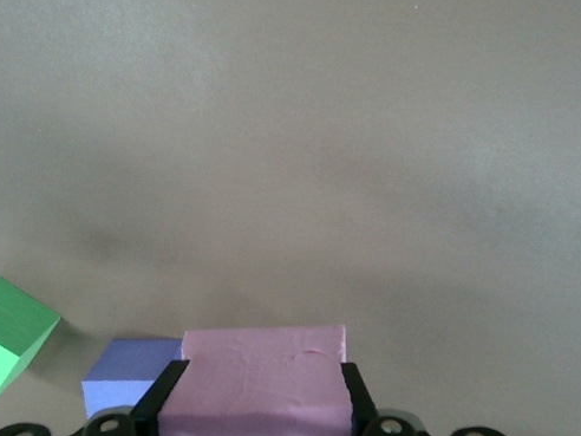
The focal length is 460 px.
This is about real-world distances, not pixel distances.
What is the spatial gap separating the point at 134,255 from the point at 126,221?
2.8 centimetres

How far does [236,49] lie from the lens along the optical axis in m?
0.323

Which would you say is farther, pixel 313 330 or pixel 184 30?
pixel 184 30

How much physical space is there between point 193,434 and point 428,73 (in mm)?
289

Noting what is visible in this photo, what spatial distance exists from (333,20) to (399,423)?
0.279m

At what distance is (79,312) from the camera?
37.2 cm

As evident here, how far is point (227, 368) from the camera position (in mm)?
146

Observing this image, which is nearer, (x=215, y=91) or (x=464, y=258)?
(x=215, y=91)

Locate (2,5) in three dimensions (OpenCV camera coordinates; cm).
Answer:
(-19.8, -14.6, 31.5)

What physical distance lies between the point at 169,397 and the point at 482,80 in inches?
11.94

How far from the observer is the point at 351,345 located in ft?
1.247

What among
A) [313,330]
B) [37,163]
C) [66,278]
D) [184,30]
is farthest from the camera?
[66,278]

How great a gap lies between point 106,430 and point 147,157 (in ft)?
0.847

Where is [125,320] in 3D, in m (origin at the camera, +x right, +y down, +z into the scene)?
(-0.136, 0.085, 0.374)

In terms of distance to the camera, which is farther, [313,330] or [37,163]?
[37,163]

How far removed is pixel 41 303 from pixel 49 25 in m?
0.213

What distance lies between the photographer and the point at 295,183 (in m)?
0.347

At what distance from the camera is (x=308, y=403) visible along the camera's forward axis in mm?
129

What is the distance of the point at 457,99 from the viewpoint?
0.333m

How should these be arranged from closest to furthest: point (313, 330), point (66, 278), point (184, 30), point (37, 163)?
point (313, 330)
point (184, 30)
point (37, 163)
point (66, 278)

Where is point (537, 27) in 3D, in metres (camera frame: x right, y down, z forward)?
(0.174, -0.134, 0.321)

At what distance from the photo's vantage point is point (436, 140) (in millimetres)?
340

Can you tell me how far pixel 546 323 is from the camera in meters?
0.377
